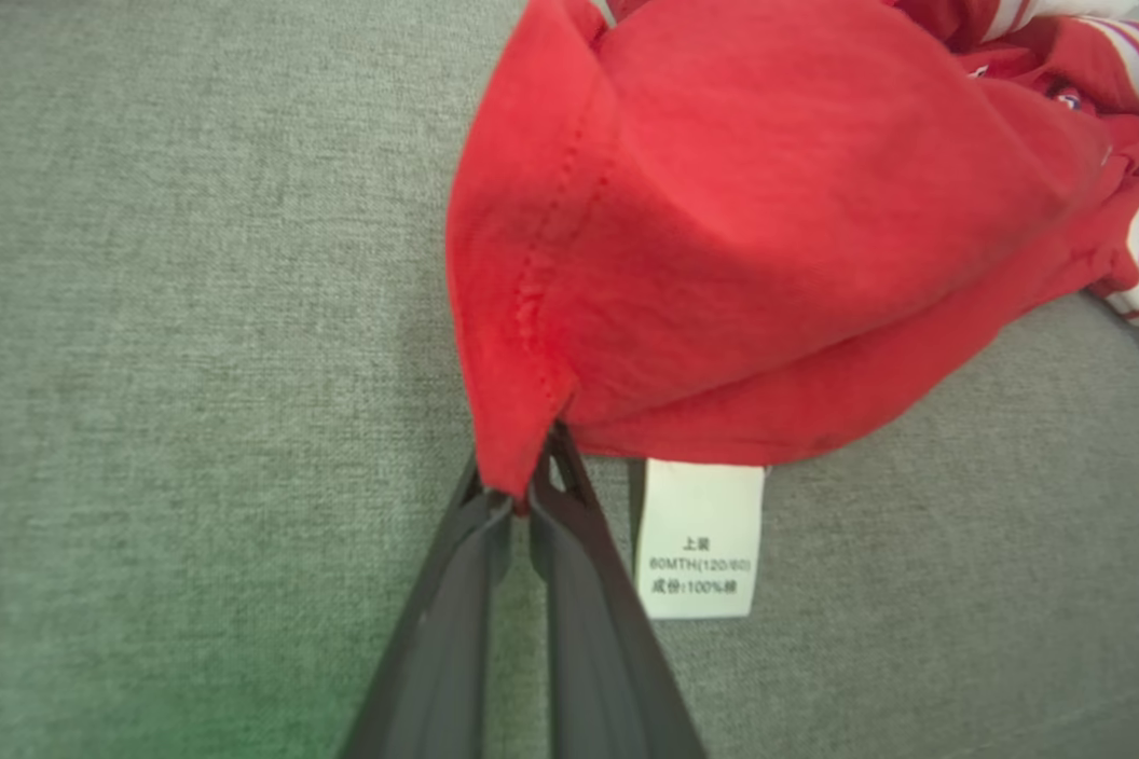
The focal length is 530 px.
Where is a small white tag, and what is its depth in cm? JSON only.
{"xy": [703, 499], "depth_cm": 10.7}
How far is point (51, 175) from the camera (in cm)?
10.6
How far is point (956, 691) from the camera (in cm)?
10.8
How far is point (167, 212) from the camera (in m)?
0.108
